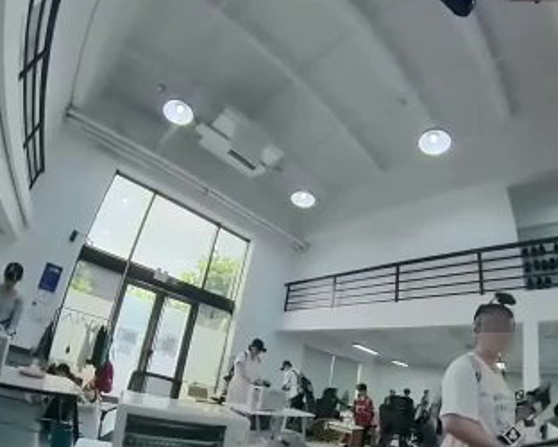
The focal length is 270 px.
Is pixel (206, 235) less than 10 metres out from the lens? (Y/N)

Y

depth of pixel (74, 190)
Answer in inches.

Roughly 187.9 inches.

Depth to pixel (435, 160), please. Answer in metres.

Looks like 5.963 metres.

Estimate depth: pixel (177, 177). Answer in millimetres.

The camera is 6028 millimetres from pixel (177, 177).

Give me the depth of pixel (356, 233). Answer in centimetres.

It's about 656.5 centimetres away.

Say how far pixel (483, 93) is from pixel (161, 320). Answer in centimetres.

My estimate is 774.8 centimetres.

